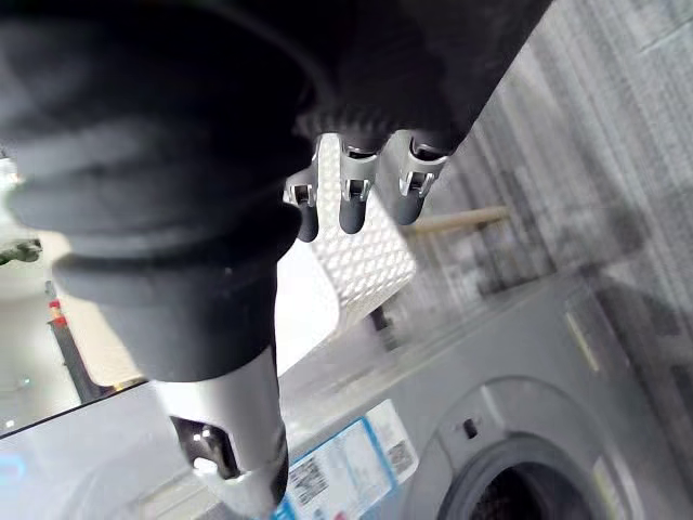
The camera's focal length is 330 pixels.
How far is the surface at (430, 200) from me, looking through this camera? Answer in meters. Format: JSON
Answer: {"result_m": 0.786}
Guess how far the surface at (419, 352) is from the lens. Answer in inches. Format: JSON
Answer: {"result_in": 14.7}
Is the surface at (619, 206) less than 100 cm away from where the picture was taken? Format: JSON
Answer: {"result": true}
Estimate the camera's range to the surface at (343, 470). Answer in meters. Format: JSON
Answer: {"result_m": 0.249}
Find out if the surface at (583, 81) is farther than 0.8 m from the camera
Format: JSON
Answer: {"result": false}
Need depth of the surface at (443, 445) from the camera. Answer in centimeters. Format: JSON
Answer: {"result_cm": 30.2}
